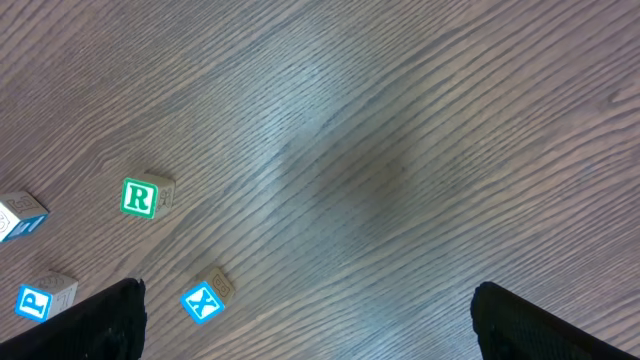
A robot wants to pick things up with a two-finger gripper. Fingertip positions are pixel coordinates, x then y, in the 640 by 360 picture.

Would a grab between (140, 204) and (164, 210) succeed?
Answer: No

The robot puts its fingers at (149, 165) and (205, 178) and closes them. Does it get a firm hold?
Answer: No

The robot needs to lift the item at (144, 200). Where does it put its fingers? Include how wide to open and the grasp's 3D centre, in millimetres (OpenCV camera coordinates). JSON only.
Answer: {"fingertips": [[130, 172], [171, 219]], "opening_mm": 55, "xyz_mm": [-150, 16, 291]}

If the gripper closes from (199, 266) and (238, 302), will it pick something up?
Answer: Yes

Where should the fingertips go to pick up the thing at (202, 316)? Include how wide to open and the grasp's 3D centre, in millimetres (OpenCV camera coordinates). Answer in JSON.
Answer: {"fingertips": [[194, 264], [226, 316]], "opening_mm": 58, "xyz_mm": [-99, 105, 301]}

